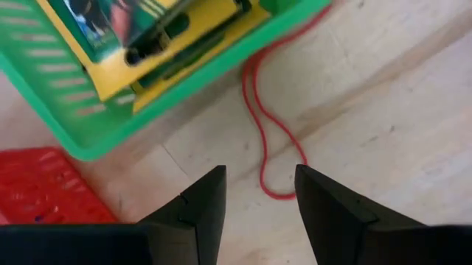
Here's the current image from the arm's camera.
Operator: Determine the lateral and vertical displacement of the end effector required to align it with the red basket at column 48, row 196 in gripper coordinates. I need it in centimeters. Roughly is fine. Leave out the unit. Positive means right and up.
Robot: -11, -2
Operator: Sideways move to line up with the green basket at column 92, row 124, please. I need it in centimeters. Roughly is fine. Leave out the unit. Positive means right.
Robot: -7
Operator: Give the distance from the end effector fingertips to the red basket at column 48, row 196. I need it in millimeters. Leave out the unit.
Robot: 116
